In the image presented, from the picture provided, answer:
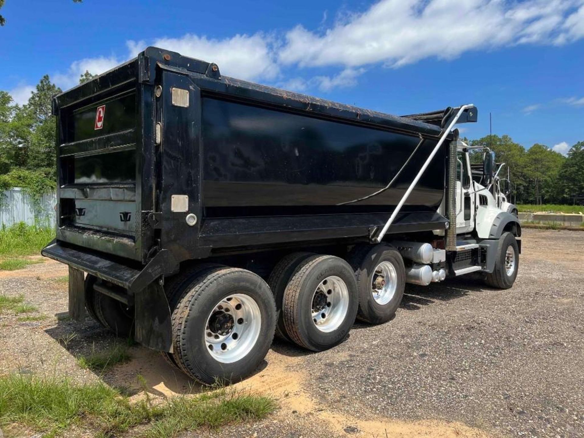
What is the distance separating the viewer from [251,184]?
418cm

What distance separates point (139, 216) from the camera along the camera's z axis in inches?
140

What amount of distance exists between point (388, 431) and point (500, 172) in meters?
7.65

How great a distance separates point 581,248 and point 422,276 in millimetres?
10863

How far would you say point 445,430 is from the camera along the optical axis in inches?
125

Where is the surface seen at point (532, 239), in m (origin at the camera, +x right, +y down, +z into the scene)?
(9.73, 0.82, 17.70)

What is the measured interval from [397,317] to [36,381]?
14.6 feet

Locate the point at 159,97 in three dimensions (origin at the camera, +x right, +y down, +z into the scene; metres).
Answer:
(-1.05, -0.97, 3.49)

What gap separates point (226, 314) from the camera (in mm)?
3969

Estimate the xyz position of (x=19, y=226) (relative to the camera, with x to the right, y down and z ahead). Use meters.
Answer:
(-8.22, 0.23, 13.20)

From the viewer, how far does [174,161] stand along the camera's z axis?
3.56m

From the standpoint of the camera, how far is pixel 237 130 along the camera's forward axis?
4020mm

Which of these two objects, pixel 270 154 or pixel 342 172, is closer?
pixel 270 154

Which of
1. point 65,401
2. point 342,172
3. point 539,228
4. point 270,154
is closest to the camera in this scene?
point 65,401

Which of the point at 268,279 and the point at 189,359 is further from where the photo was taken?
the point at 268,279

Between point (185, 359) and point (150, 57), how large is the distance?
2426 mm

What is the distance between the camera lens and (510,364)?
4379 millimetres

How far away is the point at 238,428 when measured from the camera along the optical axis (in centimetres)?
314

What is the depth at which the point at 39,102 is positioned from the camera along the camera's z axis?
1618 inches

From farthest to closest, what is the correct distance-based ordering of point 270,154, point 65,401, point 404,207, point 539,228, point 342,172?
point 539,228
point 404,207
point 342,172
point 270,154
point 65,401

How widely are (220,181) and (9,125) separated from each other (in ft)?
77.3

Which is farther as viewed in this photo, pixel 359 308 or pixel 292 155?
pixel 359 308

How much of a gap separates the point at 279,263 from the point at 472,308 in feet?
11.6
